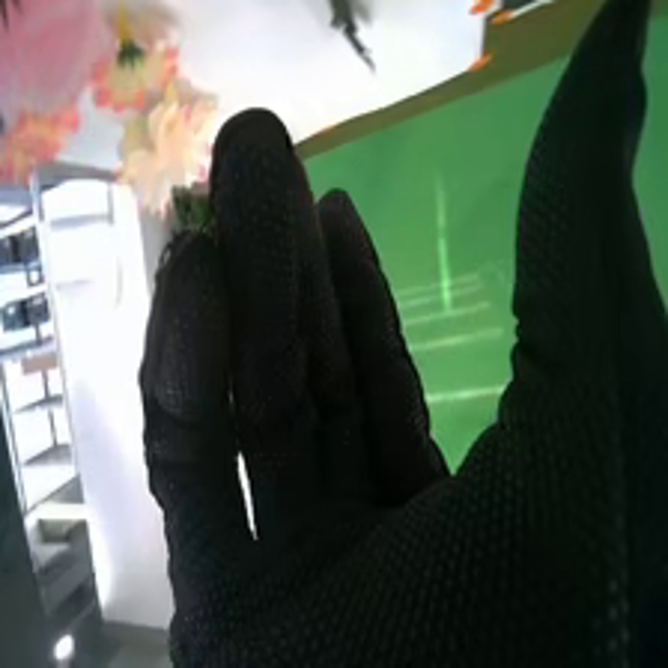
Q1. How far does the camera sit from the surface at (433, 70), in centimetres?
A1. about 26.6 cm

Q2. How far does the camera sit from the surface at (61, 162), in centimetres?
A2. about 25.0 cm

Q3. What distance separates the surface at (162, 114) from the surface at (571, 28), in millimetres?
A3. about 296 mm

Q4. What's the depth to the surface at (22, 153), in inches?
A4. about 6.5 in

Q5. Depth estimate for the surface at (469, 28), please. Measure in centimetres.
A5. about 22.2 cm

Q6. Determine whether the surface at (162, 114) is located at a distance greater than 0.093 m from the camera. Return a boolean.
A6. true

